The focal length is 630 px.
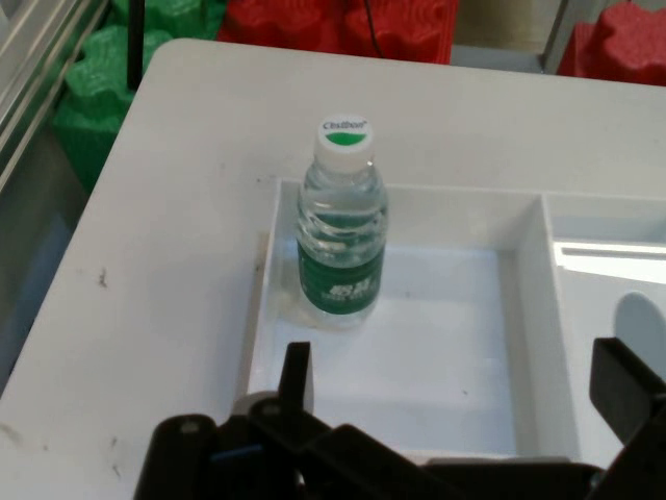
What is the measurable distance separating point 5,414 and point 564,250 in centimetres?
40.7

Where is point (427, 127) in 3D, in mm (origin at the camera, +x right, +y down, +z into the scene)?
(90, -117, 605)

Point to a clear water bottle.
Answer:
(341,234)

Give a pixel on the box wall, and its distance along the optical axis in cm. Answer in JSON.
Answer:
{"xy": [526, 313], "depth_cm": 47.8}

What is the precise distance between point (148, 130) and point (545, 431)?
1.421ft

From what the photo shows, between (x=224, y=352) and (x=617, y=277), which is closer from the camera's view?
(x=617, y=277)

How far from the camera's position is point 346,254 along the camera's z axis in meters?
0.393

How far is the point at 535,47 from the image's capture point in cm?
148.2

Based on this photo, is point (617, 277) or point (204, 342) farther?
point (204, 342)

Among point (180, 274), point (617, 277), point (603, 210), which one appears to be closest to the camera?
point (617, 277)

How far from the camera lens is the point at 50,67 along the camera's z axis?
27.34 inches

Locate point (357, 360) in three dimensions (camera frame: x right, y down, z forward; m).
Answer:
(0.018, 0.083, 0.468)

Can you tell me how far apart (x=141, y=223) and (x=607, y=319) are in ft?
1.221

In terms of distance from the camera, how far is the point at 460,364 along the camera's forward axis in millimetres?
466

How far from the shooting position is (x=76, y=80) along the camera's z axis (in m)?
0.714

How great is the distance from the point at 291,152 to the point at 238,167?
0.051 m

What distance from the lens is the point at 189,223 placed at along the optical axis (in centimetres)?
54.2

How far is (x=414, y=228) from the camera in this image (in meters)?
0.503

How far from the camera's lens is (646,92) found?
632mm
